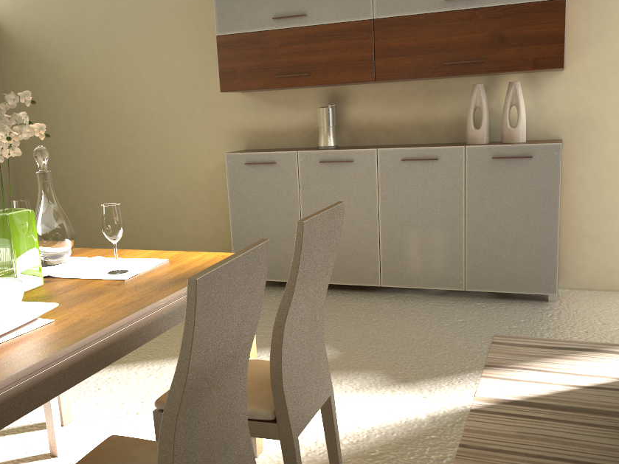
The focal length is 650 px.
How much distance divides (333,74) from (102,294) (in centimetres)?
293

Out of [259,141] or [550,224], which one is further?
[259,141]

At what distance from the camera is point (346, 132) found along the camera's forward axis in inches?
191

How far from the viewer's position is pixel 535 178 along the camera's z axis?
4139 mm

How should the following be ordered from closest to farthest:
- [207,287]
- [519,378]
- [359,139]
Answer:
[207,287], [519,378], [359,139]

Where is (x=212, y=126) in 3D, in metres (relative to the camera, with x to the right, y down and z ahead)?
(-0.78, -0.84, 5.23)

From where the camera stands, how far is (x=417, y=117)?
4659 mm

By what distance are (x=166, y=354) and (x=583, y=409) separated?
2.14m

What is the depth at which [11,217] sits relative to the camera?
1.94 m

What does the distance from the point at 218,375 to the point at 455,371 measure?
211 cm

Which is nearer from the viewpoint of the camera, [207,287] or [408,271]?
[207,287]

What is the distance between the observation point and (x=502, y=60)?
4.08 metres

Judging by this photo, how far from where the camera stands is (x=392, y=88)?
184 inches

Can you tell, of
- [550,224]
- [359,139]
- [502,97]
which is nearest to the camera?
[550,224]

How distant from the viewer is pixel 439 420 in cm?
273

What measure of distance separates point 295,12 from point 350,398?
2.72m

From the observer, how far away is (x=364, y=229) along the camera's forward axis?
4589 mm

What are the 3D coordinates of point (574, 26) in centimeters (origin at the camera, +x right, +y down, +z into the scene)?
(167, -130, 422)

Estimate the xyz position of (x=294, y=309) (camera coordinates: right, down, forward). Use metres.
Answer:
(-0.04, 0.21, 1.78)

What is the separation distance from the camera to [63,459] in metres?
2.53

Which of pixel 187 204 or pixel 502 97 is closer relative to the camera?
pixel 502 97

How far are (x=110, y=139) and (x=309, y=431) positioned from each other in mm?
3751

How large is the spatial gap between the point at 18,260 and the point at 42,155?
0.49 metres
